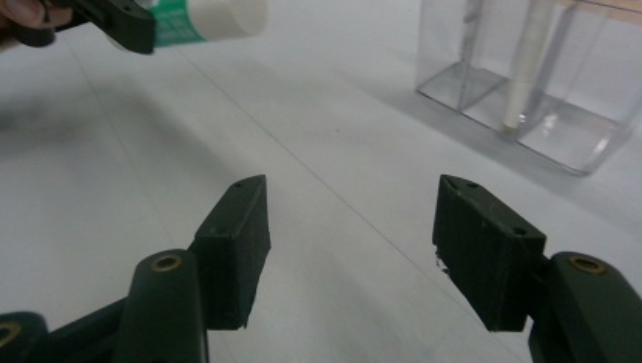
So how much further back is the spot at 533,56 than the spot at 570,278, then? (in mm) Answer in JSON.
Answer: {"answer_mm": 108}
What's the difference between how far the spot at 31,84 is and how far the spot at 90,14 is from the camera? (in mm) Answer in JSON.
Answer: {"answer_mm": 183}
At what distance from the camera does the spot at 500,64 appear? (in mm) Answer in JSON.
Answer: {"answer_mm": 186}
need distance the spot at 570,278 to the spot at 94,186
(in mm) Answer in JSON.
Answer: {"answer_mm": 269}
